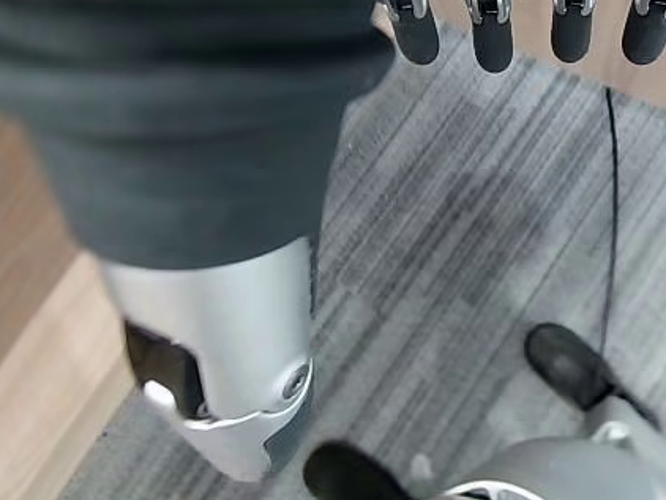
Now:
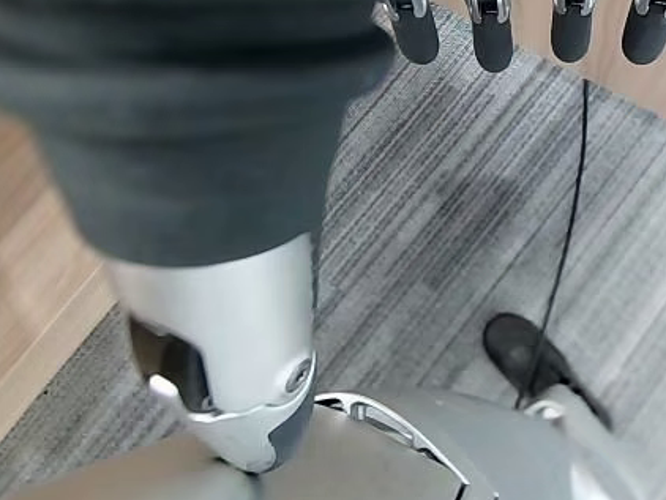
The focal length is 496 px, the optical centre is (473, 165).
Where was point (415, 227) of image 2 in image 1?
[449, 245]
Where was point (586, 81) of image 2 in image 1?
[607, 88]
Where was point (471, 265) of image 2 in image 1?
[507, 279]
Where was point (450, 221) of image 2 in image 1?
[483, 237]
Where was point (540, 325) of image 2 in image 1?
[579, 333]
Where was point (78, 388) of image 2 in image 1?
[136, 427]
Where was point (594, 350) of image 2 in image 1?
[635, 354]
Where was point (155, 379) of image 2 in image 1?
on the gripper
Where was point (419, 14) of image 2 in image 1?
on the gripper
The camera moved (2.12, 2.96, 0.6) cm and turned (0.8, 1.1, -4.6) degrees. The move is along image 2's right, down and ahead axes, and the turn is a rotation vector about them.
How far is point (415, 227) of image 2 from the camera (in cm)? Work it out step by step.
Match in image 1: (449, 245)
Lens distortion: small
Without the rotation = (449, 245) rotated by (-0.8, -1.1, 4.6) degrees = (433, 250)
Parallax in y = 250 − 227 = 23 px
Pixels from centre = 250 − 165 = 85 px
Depth = (focal length × move down − pixels from centre × move ahead) / parallax = (496 × 2.96 − 85 × 0.6) / 23 = (1468.16 − 51) / 23 = 1417.16 / 23 = 61.6 cm
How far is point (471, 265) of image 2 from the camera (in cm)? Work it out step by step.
Match in image 1: (507, 279)
Lens distortion: small
Without the rotation = (507, 279) rotated by (-0.8, -1.1, 4.6) degrees = (488, 288)
Parallax in y = 288 − 265 = 23 px
Pixels from centre = 288 − 165 = 123 px
Depth = (focal length × move down − pixels from centre × move ahead) / parallax = (496 × 2.96 − 123 × 0.6) / 23 = (1468.16 − 73.8) / 23 = 1394.36 / 23 = 60.6 cm
